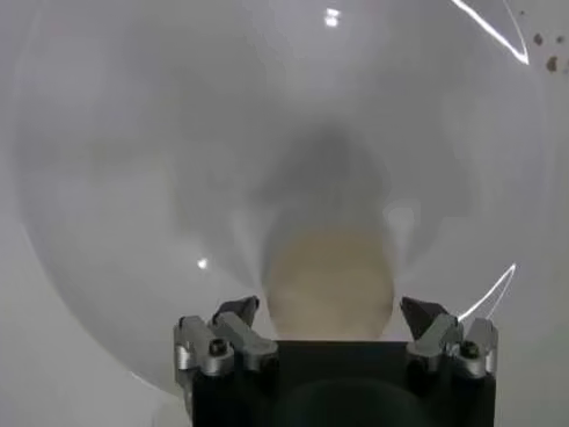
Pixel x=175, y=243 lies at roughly 24.2cm from the camera.
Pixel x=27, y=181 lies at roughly 22.0cm from the camera.
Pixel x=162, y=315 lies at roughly 24.4cm from the camera.
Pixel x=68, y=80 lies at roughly 22.0cm from the camera.
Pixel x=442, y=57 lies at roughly 24.3cm from the camera.
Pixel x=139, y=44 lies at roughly 22.7cm from the camera.
